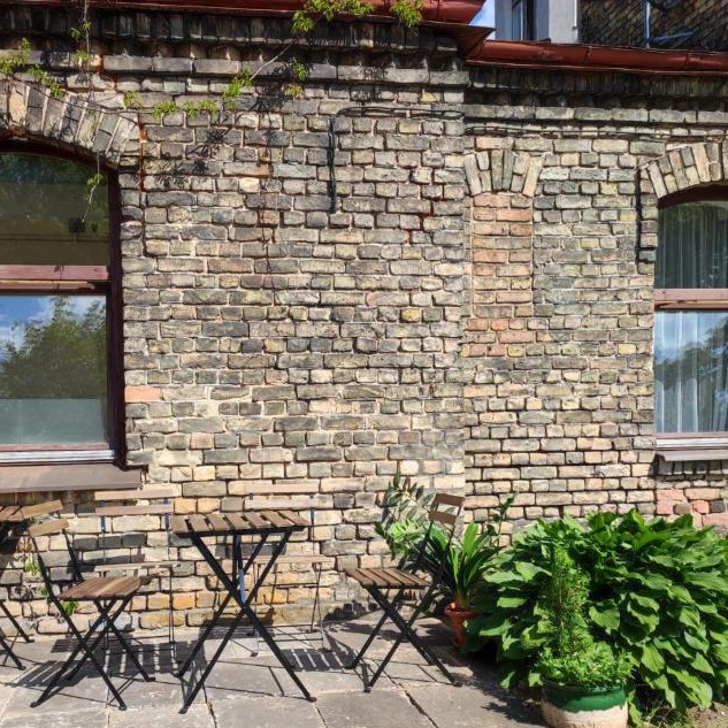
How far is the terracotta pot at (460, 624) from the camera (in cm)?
432.8
